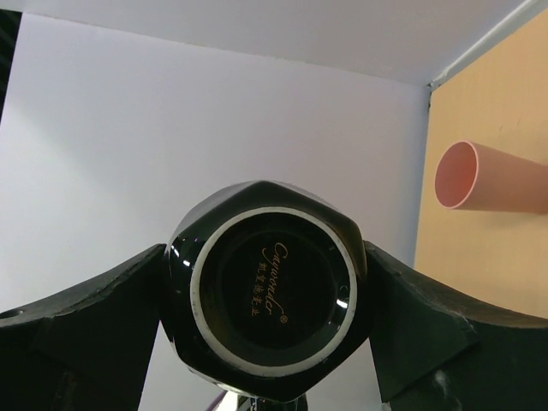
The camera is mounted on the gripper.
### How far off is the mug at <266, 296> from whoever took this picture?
10.9 cm

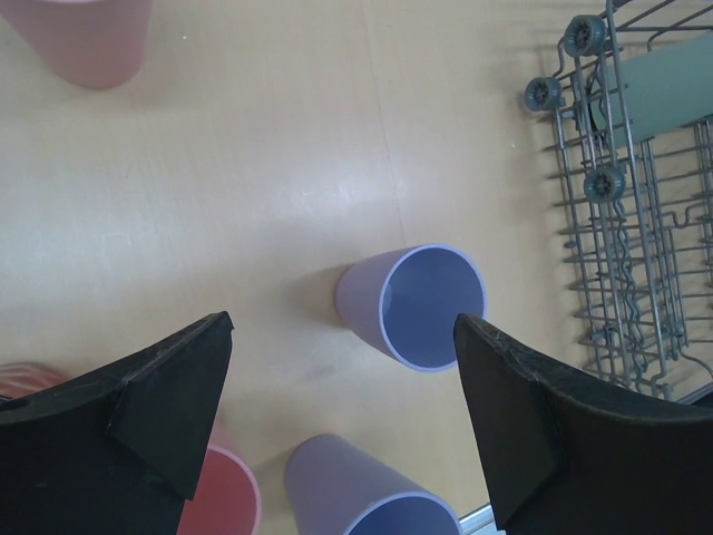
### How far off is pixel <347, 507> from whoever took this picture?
23.4 cm

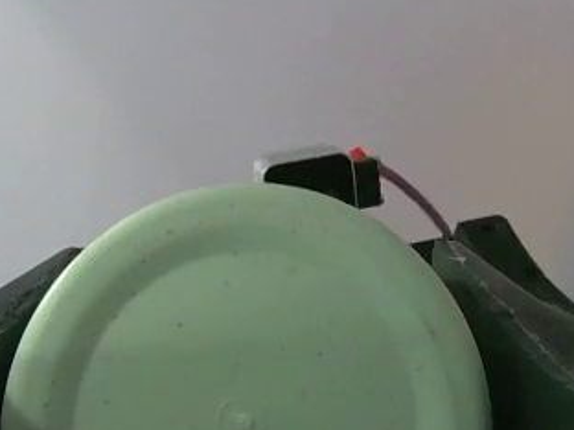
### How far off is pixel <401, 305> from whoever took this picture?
9.5 cm

